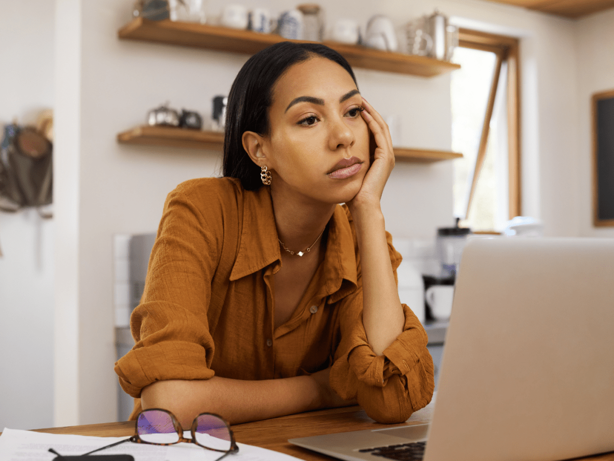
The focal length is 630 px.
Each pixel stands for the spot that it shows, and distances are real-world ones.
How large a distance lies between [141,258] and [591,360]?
1971 millimetres

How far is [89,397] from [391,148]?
171cm

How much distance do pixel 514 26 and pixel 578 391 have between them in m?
3.51

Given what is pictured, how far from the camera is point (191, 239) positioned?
112 cm

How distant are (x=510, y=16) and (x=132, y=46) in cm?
230

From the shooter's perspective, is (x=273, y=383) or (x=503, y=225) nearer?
(x=273, y=383)

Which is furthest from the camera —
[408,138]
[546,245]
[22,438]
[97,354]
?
[408,138]

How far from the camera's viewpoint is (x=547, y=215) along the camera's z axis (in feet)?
12.6

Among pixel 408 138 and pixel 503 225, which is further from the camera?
pixel 503 225

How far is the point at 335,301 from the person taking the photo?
1286 mm

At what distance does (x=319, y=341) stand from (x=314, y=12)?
6.41 feet

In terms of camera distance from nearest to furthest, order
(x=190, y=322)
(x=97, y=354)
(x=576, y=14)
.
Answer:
(x=190, y=322) → (x=97, y=354) → (x=576, y=14)

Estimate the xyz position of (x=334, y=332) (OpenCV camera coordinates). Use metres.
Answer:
(0.06, 0.21, 1.32)

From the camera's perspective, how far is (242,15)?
8.61 feet

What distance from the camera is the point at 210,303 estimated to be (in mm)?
1233

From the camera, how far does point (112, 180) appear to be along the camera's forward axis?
2.51 metres

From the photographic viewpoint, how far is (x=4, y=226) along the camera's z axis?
327 centimetres

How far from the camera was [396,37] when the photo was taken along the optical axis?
3131 millimetres

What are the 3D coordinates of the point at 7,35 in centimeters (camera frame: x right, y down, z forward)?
(-159, -103, 332)

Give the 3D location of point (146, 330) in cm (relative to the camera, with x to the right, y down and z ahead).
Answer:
(-25, 16, 99)

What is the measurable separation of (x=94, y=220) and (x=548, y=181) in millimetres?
2718

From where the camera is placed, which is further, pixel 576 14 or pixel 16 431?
pixel 576 14

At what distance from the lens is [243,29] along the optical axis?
261cm
